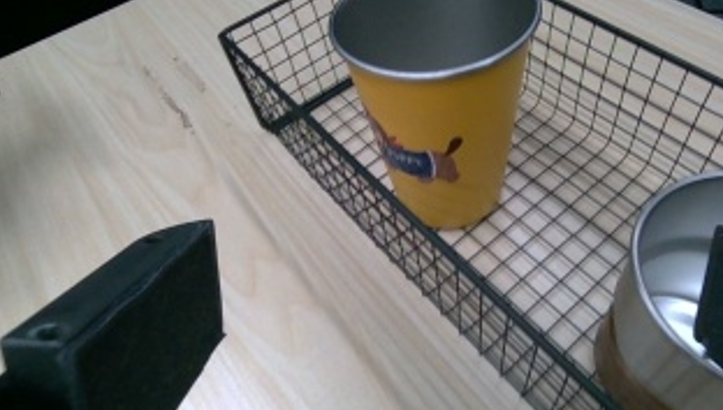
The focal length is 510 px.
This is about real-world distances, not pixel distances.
Checking: how far is pixel (353, 142) from pixel (707, 394)? Roughly is fine. Tell me briefly.
Just about 23 centimetres.

Compared with pixel (279, 348), is pixel (541, 24) closer to the camera?
No.

Length of the straight line joining pixel (279, 348) and pixel (541, 24)? Roughly is fine. Tell me briefly.
29 centimetres or so.

Would pixel (353, 142) be more than 50 centimetres from the camera in this shot?
No.

Kindly provide the distance between pixel (170, 15) and pixel (168, 262). Roughly is fine. Tell me briefly.
Around 44 centimetres.

Along the viewing direction, how far away is pixel (170, 15)? Roughly is fine. Tell me briefly.
Roughly 45 centimetres from the viewpoint.

For this image, is pixel (592, 367) less than 36 centimetres away from the camera?
Yes.

